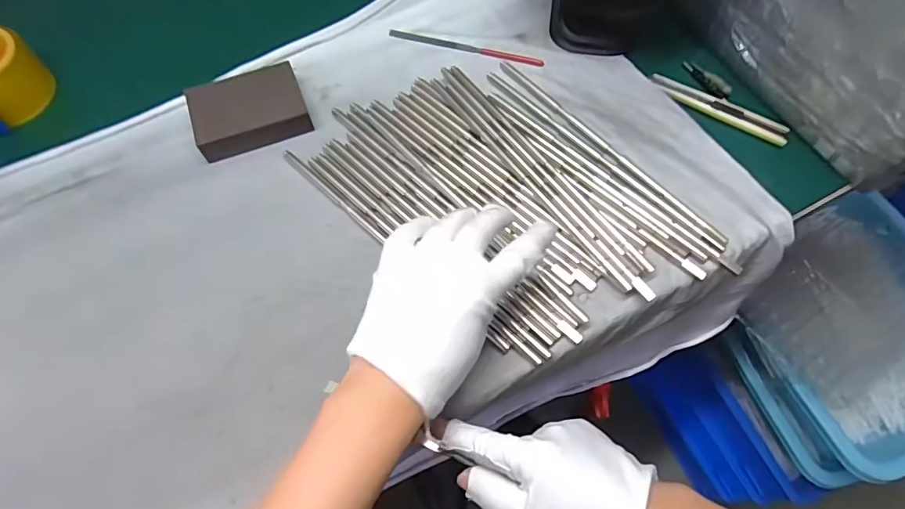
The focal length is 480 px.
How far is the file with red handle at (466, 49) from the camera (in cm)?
48.6
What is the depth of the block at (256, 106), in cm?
43.4
